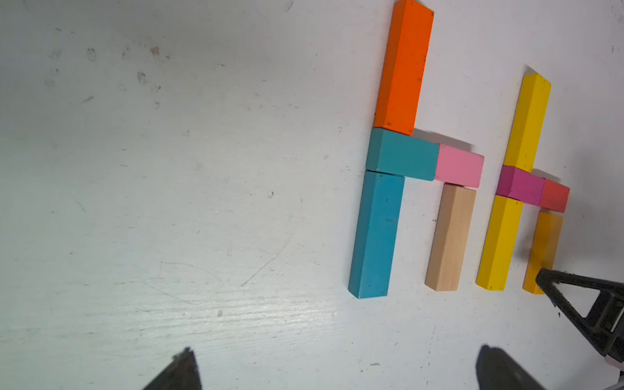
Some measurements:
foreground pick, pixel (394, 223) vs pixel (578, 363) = pixel (394, 223)
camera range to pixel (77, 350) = 183 millimeters
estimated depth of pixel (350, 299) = 252 millimeters
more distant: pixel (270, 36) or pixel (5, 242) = pixel (270, 36)
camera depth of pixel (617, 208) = 450 millimeters
